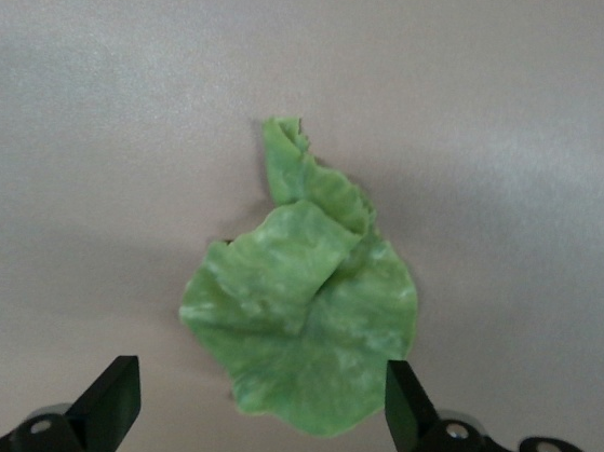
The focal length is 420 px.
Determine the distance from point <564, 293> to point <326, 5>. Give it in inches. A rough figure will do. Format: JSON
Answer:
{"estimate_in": 7}
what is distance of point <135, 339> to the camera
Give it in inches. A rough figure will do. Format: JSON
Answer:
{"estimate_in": 8}
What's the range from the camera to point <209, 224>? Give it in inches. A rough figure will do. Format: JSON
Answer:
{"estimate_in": 8}
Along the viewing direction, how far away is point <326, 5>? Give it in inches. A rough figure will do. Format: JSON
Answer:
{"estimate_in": 7}
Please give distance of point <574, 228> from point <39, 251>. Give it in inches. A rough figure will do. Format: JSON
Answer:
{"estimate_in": 10}
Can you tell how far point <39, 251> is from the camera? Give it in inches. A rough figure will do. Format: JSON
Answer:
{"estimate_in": 8}
